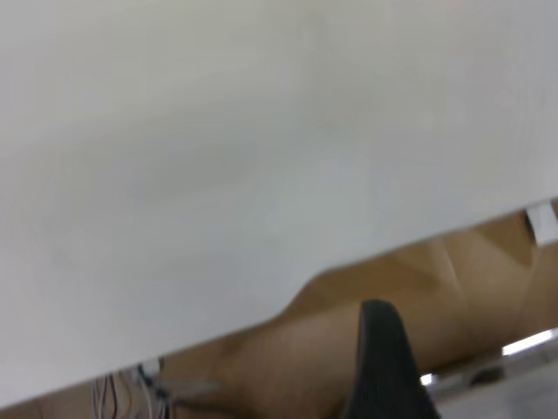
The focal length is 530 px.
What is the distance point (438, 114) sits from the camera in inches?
18.80

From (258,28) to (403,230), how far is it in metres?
0.23

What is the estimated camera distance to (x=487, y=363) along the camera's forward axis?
82.3cm

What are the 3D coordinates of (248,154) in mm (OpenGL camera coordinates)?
(-32, 54, -466)

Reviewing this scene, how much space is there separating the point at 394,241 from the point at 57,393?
30.0cm

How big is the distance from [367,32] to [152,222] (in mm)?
258

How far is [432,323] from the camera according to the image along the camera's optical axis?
3.281ft

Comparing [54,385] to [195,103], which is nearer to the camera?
[54,385]

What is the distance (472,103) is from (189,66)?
255 mm

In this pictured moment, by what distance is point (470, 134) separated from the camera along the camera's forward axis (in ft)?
1.56

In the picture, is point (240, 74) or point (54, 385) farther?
point (240, 74)

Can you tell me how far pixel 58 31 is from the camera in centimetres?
48.3

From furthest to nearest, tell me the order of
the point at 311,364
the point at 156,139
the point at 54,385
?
the point at 311,364 > the point at 156,139 > the point at 54,385

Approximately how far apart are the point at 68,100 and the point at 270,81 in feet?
0.58

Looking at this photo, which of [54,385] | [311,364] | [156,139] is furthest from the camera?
[311,364]

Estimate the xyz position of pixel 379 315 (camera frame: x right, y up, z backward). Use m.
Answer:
(0.021, -0.022, -0.117)

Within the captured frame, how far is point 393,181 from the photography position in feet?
1.52

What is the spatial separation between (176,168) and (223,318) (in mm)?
134

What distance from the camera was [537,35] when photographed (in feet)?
1.62

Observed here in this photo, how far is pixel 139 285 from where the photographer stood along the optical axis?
441mm

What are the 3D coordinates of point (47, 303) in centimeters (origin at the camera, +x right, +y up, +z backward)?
(-19.2, -7.1, -43.6)

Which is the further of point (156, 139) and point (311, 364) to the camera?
point (311, 364)

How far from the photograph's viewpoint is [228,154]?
0.47m
